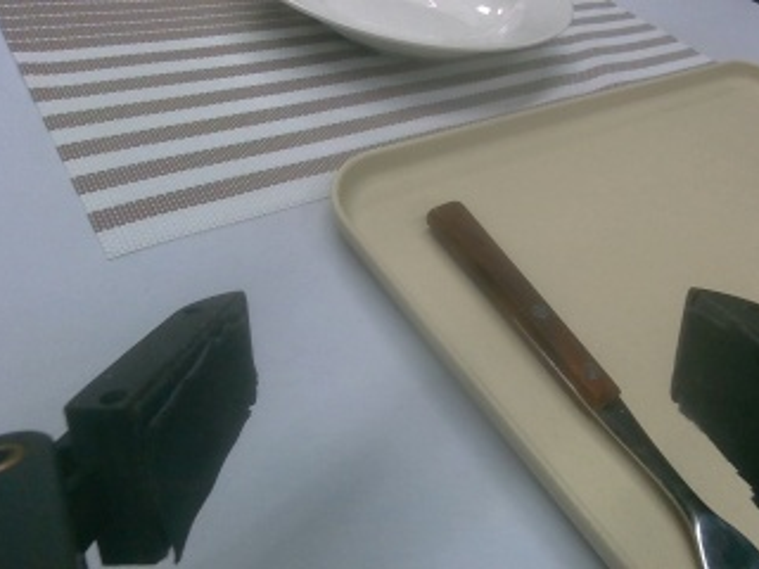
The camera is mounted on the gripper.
Operator: how long is the handle
Roughly is fine.
Robot: 10 centimetres
Operator: I'd like the distance from the camera to the beige tray. Roughly is fine.
Robot: 28 centimetres
Operator: Please report the distance between the lens and the handle. Roughly is fine.
Robot: 20 centimetres
Operator: Wider than 3.1 centimetres? I mean the handle.
Robot: no
